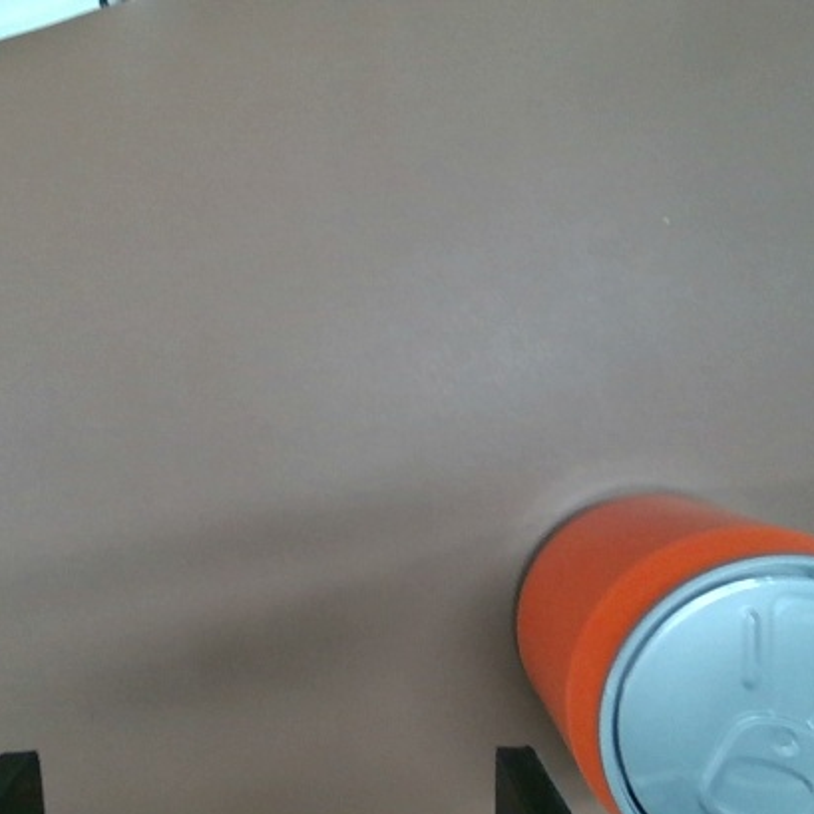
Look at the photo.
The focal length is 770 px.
From the fingertips, the distance to the orange can comes to eleven inches.
